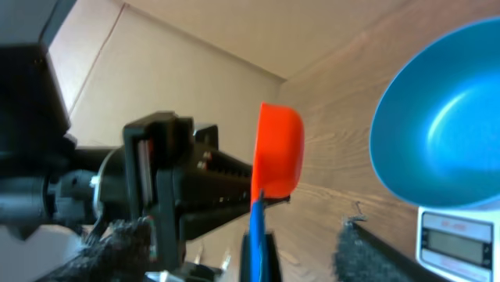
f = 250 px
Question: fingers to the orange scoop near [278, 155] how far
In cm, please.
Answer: 5.4 cm

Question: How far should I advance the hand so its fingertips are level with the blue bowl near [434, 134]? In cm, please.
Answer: 19.6 cm

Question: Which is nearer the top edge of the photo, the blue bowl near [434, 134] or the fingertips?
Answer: the blue bowl near [434, 134]

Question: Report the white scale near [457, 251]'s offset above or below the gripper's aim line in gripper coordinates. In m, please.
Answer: 0.135 m down

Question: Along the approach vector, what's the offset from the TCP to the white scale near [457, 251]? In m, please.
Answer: 0.113 m

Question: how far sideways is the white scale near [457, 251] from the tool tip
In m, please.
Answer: 0.209 m to the right

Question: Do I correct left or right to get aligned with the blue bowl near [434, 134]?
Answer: right

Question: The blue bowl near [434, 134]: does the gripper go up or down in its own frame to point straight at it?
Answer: down

